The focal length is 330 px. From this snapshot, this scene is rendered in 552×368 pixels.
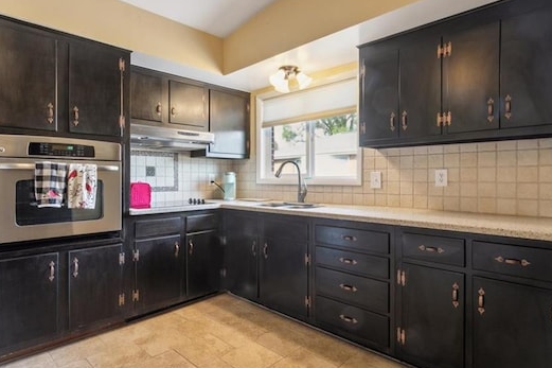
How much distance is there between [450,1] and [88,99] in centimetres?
255

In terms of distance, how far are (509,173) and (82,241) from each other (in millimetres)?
3032

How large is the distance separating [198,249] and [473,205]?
2.32 meters

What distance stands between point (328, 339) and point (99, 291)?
5.83ft

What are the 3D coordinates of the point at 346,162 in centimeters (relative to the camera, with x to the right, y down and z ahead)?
(68, -21, 318)

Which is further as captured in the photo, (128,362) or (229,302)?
(229,302)

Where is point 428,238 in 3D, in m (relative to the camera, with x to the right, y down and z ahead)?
(0.89, 0.32, 1.95)

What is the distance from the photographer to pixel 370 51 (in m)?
2.52

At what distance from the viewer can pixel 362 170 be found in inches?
116

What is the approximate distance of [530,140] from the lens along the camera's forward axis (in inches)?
82.7

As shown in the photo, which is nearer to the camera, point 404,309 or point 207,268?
point 404,309

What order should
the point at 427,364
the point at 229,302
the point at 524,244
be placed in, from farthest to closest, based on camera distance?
the point at 229,302
the point at 427,364
the point at 524,244

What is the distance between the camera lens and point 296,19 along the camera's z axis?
2.67 meters

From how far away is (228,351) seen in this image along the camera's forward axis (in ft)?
7.32

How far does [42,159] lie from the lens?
219 centimetres

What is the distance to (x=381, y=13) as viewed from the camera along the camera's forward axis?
2.14 m

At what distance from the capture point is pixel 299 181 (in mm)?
3233

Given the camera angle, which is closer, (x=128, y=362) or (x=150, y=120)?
(x=128, y=362)

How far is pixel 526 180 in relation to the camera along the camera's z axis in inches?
83.9

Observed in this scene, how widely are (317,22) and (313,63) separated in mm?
530

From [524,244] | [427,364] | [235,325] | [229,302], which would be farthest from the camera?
[229,302]

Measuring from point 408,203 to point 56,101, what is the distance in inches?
109

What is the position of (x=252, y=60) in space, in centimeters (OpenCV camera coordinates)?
(-22, -115, 303)
